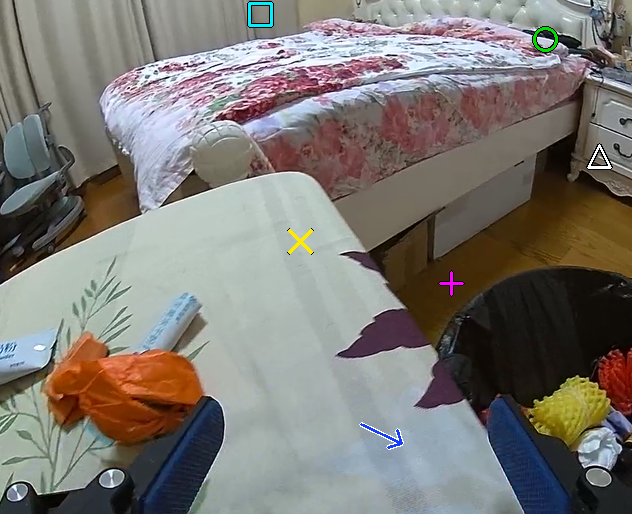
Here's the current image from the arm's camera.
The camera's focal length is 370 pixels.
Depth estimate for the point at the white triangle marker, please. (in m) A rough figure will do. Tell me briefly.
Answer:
1.32 m.
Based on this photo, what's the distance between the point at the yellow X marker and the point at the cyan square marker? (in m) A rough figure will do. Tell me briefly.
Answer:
Straight line: 3.19 m.
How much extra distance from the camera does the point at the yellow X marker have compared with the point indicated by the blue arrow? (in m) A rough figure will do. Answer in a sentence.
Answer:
The gap is 0.12 m.
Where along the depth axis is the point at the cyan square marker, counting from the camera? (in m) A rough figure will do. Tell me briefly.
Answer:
Roughly 2.65 m from the viewpoint.
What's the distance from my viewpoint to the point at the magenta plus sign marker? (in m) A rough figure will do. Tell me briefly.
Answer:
About 1.10 m from the camera.
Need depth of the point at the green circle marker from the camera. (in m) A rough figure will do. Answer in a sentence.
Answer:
It's about 1.21 m away.
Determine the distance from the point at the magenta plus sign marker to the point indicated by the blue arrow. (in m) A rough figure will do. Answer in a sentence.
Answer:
The distance is about 1.04 m.
